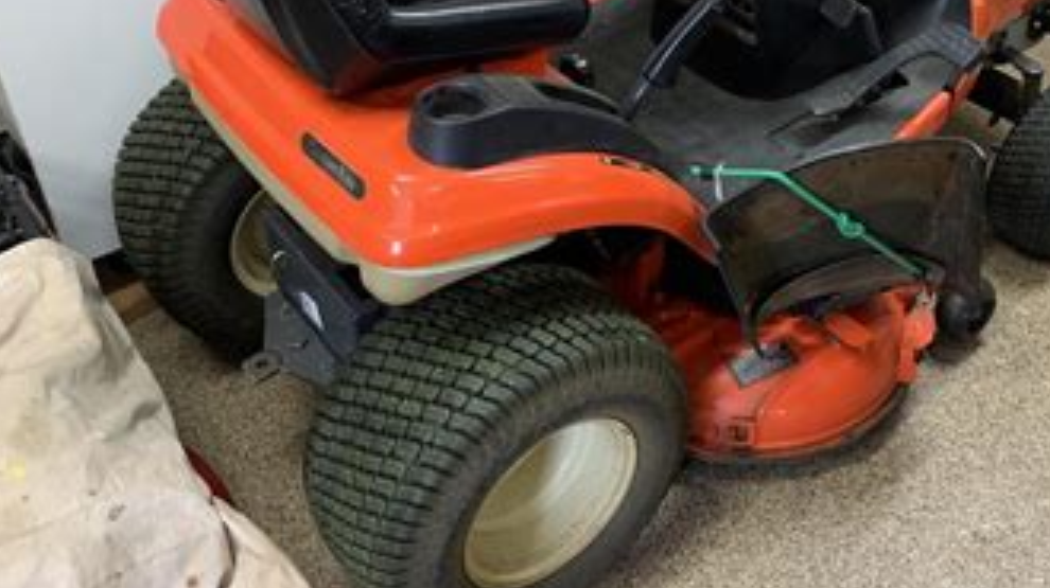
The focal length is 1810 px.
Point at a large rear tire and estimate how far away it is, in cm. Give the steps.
Position in the image: (494, 452)
Edges: (364, 586), (631, 316)
Apparent size = √((631 − 364)² + (586 − 316)²) = 380 px
Physical size ≈ 50.5 cm
Distance = focal length × physical size / apparent size = 1810 × 50.5 / 380 = 240.5 cm
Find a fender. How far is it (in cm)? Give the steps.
Position in the image: (380, 166)
Edges: (157, 33), (711, 255)
Apparent size = √((711 − 157)² + (255 − 33)²) = 597 px
Physical size ≈ 76.8 cm
Distance = focal length × physical size / apparent size = 1810 × 76.8 / 597 = 232.8 cm
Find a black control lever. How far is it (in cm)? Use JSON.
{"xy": [676, 49], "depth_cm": 287.6}
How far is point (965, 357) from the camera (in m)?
3.11
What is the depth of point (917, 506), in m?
2.84
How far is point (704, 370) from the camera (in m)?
2.77
